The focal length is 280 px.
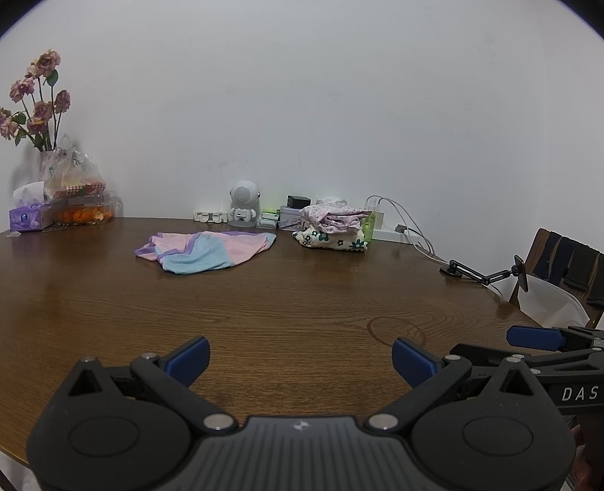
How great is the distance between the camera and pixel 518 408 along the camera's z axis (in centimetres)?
5.2

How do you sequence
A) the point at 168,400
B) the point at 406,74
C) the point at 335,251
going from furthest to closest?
1. the point at 406,74
2. the point at 335,251
3. the point at 168,400

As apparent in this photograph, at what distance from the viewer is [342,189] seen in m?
0.824

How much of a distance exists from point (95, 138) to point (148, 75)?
268mm

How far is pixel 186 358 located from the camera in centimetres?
11.0

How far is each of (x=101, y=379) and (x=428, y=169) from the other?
97.8cm

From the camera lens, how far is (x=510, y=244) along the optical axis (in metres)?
0.969

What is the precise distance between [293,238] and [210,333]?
18.04 inches

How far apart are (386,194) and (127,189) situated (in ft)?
2.724

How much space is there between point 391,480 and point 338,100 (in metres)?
0.886

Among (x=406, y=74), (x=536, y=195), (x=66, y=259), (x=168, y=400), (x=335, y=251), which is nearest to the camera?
(x=168, y=400)

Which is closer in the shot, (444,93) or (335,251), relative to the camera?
(335,251)

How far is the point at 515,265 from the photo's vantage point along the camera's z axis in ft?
1.761

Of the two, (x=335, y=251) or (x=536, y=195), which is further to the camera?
(x=536, y=195)

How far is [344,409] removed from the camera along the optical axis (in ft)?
0.672

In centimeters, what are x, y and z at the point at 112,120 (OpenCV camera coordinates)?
(-60.6, -48.9, 64.5)

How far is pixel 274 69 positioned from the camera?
2.188ft

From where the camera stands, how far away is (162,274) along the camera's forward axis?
1.315 ft

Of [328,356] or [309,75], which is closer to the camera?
[328,356]

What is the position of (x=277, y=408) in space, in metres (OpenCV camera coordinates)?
(-0.019, 0.103, 0.199)

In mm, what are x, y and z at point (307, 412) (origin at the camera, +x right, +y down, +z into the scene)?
(4, 106, 198)

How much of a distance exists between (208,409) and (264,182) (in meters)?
0.794

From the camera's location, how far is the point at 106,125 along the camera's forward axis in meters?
0.646
